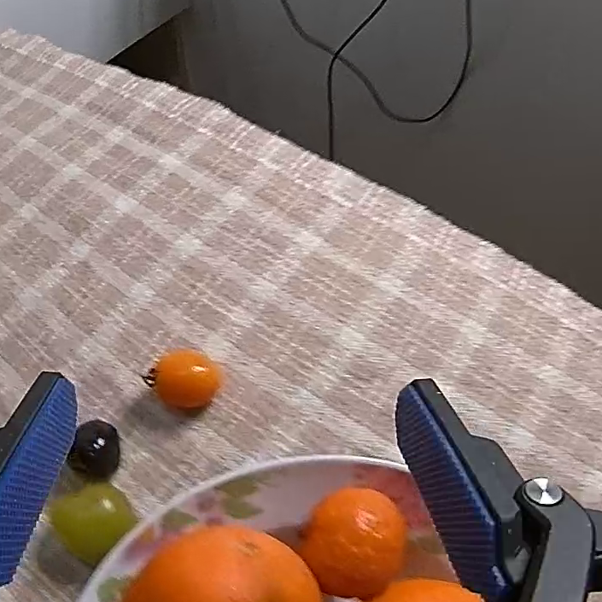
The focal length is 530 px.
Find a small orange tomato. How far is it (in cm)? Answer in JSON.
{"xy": [187, 379], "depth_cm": 21.8}
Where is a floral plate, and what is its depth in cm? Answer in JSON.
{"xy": [277, 495], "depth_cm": 17.8}
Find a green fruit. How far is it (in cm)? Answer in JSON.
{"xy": [92, 518], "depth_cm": 17.7}
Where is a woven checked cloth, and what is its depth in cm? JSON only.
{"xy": [55, 210], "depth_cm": 30.1}
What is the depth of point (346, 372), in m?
0.235
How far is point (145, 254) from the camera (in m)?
0.279
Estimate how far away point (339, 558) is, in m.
0.143
